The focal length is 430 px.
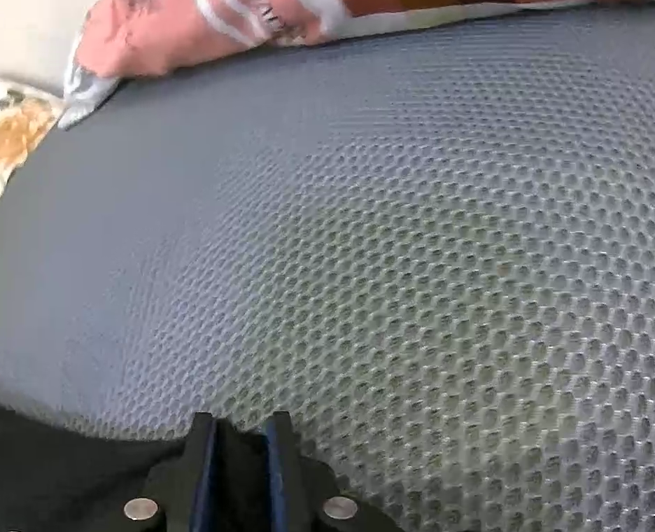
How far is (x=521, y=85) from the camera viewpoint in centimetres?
16.2

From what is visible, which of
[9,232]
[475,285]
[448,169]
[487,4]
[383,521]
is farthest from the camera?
[9,232]

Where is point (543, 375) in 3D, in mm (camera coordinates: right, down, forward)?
(59, 27, 102)

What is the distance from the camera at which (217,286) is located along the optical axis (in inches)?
6.86

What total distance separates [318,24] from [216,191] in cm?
11.6

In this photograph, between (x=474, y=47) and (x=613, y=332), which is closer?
(x=613, y=332)

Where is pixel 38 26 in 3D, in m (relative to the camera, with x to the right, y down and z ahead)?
(-0.468, -0.439, 0.538)

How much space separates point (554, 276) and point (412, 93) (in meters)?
0.114

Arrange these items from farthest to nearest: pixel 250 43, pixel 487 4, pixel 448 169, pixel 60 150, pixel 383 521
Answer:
pixel 60 150
pixel 250 43
pixel 487 4
pixel 448 169
pixel 383 521

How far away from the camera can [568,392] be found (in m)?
0.097

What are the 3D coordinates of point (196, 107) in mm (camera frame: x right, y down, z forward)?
(-92, -119, 293)

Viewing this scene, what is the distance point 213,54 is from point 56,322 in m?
0.220

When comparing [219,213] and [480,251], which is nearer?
[480,251]

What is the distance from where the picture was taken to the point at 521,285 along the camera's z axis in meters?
0.119

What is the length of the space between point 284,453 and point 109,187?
273 millimetres

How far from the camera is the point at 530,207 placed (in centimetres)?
13.1

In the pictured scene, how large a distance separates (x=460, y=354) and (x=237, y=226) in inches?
4.59

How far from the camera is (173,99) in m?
0.329

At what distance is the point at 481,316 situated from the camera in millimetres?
120

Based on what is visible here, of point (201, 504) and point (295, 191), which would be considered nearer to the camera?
point (201, 504)

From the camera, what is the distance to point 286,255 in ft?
0.547

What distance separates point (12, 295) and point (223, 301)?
0.817 ft

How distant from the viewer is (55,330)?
221mm
